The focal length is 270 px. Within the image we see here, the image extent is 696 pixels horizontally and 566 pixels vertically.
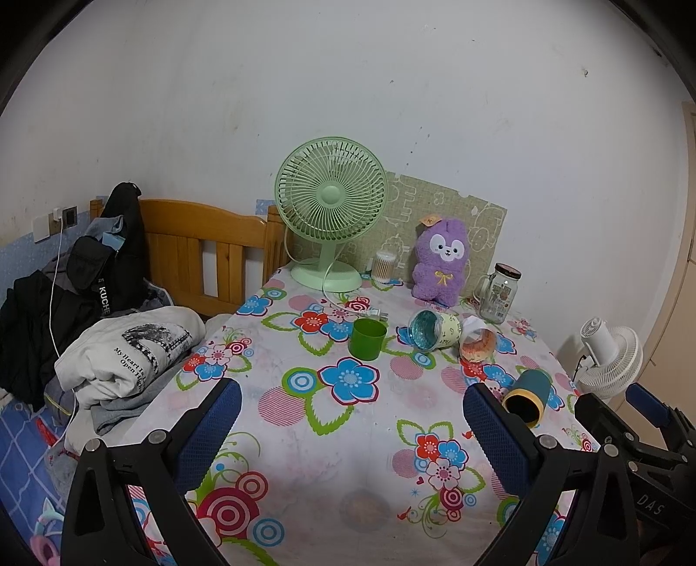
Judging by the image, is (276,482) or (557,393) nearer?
(276,482)

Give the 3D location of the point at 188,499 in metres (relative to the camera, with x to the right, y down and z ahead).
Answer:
(-0.145, 0.175, 0.158)

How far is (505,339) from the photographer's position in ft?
1.79

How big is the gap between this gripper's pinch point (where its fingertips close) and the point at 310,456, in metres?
0.17

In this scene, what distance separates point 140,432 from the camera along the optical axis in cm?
19.6

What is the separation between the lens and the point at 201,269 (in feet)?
2.55

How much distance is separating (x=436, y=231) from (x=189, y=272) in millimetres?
767

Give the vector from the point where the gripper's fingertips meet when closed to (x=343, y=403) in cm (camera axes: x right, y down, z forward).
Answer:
(-0.8, 8.8, 18.7)

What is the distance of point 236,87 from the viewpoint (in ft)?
1.75

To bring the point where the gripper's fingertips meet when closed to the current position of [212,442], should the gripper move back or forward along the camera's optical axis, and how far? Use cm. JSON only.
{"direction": "back", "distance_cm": 5.1}

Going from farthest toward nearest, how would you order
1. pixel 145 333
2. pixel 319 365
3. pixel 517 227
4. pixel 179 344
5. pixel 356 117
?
pixel 517 227
pixel 356 117
pixel 179 344
pixel 145 333
pixel 319 365

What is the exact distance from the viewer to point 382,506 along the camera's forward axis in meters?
0.20

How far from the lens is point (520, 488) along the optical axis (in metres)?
0.05

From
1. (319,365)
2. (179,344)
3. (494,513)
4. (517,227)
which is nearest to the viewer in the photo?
(494,513)

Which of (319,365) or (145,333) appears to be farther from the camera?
(145,333)

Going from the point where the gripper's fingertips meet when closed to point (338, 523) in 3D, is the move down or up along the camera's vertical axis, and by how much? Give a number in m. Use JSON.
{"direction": "down", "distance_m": 0.159}

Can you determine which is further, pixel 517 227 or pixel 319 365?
pixel 517 227

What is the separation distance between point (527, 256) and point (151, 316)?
3.446ft

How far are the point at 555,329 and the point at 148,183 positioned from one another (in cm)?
154.1

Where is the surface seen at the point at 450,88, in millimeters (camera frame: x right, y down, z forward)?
(264, -572, 500)

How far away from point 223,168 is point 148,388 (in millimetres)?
619

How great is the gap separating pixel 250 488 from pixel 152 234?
2.923 feet

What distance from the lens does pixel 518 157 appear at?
21.90 inches

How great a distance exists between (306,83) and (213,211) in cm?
45.0

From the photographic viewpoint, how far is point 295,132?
59.7 cm

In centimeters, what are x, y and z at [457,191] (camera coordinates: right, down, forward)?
(28.7, -30.0, 62.9)

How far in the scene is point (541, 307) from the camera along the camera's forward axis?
731mm
